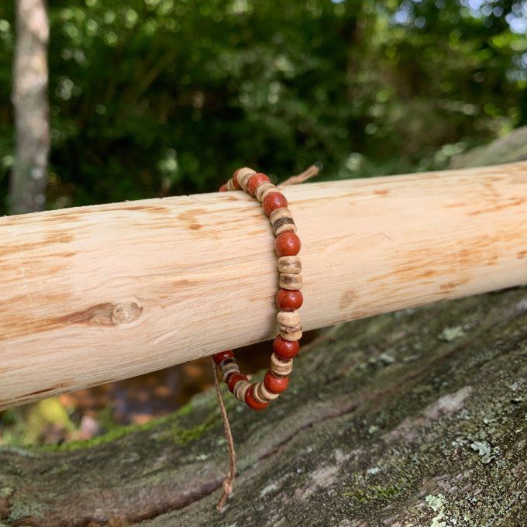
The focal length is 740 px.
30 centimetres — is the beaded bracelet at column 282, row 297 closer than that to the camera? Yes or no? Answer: yes
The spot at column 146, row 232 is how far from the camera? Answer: 20.0 centimetres
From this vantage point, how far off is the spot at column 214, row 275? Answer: 20.5 centimetres
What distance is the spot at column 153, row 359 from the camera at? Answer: 20.5 centimetres
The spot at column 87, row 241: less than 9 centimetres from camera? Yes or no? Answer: no
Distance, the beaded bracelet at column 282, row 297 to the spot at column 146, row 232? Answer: 4.2 centimetres
